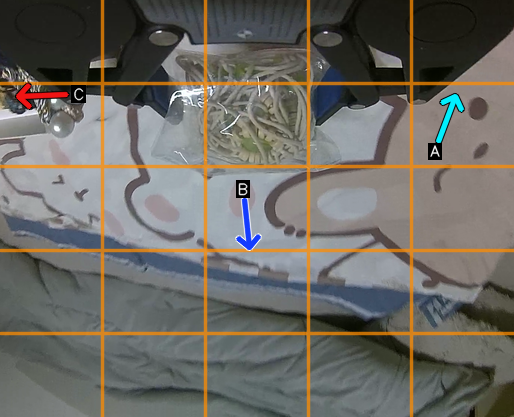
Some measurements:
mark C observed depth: 7 inches
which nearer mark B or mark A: Mark A
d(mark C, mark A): 17 inches
